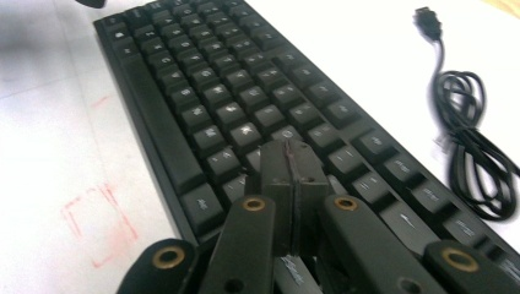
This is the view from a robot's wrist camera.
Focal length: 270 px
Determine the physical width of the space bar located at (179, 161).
Just about 1.6 cm.
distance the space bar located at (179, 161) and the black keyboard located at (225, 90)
Around 5.6 cm.
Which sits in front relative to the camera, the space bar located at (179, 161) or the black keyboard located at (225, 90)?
Should be the space bar.
